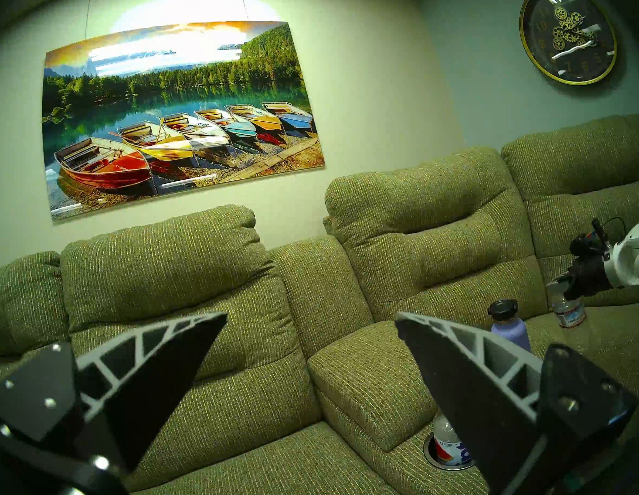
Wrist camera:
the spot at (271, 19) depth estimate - 117.3 cm
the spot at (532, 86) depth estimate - 121.0 cm
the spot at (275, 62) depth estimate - 118.1 cm
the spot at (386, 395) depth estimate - 47.2 cm
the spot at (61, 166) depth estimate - 82.1 cm
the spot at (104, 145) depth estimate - 89.2 cm
